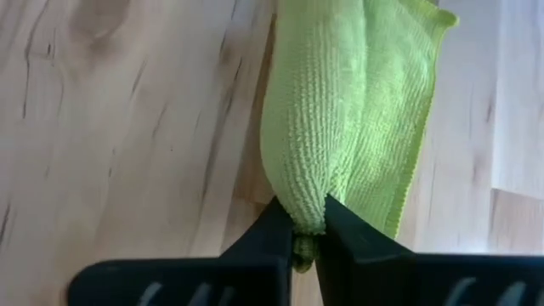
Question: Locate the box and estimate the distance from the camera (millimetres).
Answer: No box in view, so I can't say.

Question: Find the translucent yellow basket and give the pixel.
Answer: I can't see the translucent yellow basket here.

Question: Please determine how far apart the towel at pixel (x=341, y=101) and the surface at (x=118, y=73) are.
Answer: 81 mm

